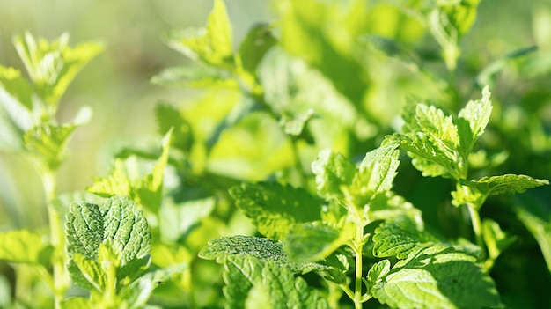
The true width of the mint leaf pair @ (135, 187) is 4.2 centimeters.
distance from the mint leaf pair @ (135, 187) to the green leaf @ (254, 252) is roughly 9.1 centimeters
The distance between the lens and the green leaf @ (254, 252) is 39.1 centimeters.
